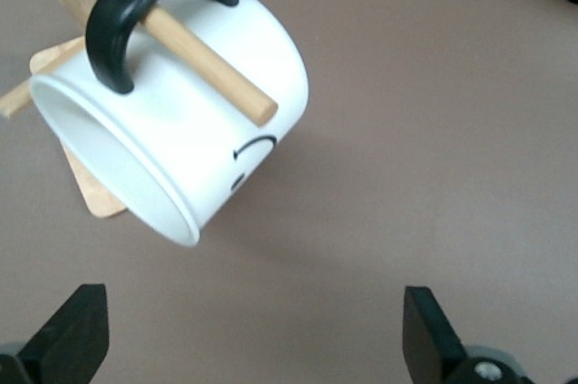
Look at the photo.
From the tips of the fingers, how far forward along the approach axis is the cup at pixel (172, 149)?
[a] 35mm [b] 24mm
[b] 24mm

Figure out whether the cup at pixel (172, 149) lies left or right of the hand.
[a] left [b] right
[a] left

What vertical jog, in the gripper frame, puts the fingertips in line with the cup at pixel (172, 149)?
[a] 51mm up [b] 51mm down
[a] 51mm up

